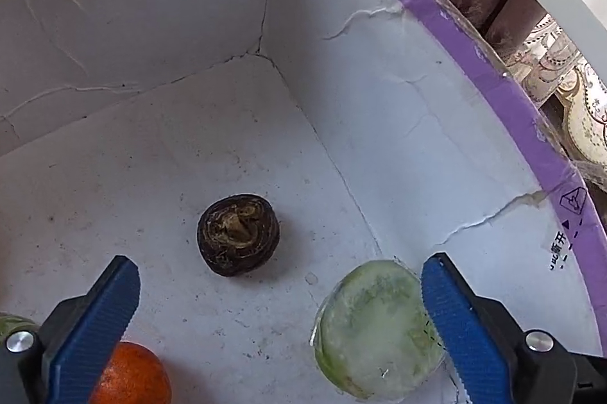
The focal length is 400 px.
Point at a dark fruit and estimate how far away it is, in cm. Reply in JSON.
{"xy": [238, 235], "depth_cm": 17.2}
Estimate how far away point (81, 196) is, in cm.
19.2
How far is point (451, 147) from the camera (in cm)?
14.0
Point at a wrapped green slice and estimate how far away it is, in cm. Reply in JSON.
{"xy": [376, 331], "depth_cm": 14.7}
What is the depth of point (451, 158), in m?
0.141
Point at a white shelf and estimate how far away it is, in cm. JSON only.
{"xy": [600, 0], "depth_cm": 12.6}
